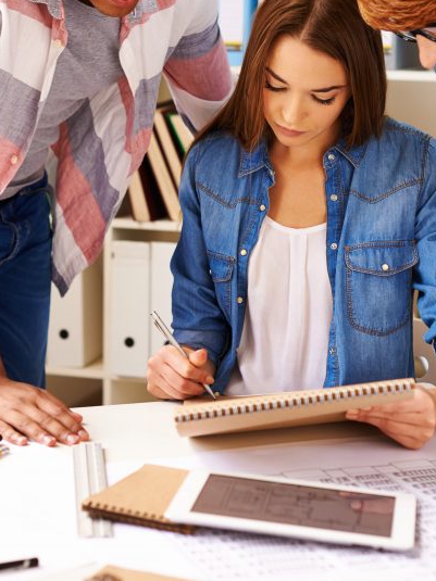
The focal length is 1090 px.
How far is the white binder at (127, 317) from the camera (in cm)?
290.2
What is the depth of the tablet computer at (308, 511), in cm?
103.9
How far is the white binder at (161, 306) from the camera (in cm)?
286.1
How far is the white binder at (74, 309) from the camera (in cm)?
297.9
